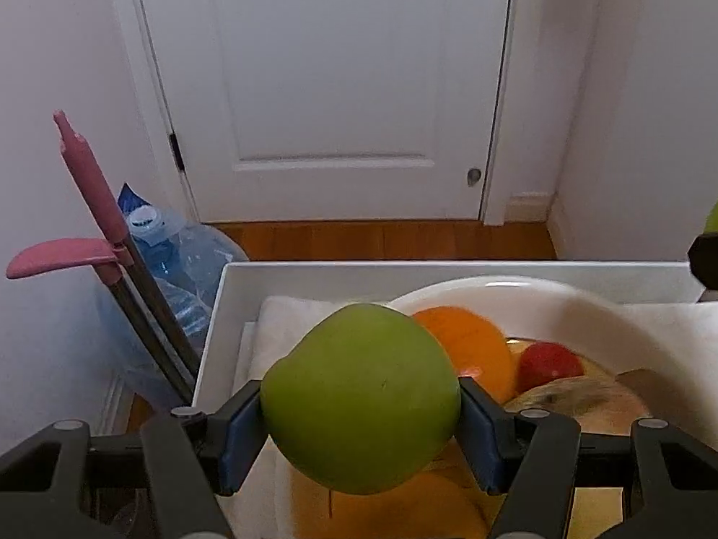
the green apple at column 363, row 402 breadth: 4.7 cm
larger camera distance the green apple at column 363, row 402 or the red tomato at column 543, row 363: the red tomato
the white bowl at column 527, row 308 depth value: 26.0 cm
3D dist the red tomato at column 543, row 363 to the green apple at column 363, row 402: 14.1 cm
